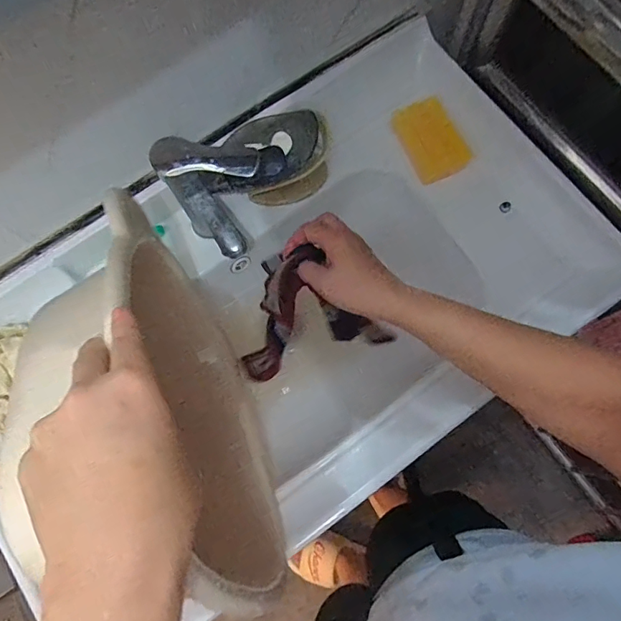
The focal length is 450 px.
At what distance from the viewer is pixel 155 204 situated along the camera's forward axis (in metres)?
0.603

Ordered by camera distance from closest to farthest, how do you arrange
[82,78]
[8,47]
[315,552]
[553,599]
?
1. [553,599]
2. [8,47]
3. [82,78]
4. [315,552]

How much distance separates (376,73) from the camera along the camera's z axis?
650 mm

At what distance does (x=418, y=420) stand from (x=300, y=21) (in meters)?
0.483

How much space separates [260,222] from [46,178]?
0.846 ft

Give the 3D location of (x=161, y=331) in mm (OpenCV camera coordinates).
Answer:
(-169, 24, 513)

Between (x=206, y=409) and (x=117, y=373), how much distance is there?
32.3 cm

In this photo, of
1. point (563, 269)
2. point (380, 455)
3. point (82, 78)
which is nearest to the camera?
point (82, 78)

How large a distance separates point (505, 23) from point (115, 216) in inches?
21.24

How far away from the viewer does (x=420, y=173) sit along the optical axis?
0.621 metres

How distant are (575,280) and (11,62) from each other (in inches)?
25.86

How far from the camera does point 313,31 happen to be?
1.764 ft

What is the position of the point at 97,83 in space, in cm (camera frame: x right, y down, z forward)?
(-20.8, -22.2, 44.2)

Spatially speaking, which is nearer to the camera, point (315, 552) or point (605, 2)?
point (605, 2)

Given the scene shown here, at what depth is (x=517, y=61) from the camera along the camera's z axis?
595 millimetres

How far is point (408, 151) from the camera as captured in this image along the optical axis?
62.3cm

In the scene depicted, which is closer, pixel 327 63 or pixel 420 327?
pixel 420 327

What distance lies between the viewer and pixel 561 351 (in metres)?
0.366

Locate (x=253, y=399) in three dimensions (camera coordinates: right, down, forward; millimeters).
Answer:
(-73, 114, 582)

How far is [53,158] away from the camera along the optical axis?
0.472 m

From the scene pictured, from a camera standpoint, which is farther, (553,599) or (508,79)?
(508,79)

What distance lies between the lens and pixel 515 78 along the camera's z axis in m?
0.611

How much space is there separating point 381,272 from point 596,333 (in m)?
0.517
